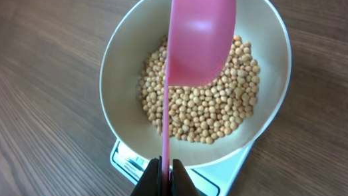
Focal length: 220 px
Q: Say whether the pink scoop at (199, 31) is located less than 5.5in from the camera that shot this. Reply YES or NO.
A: YES
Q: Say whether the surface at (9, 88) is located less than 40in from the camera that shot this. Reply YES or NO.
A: YES
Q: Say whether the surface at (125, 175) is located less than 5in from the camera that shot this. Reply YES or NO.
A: NO
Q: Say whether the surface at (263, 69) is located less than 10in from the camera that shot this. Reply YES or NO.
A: YES
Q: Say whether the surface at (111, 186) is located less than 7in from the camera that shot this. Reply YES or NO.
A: NO
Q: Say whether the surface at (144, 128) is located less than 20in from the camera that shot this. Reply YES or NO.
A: YES
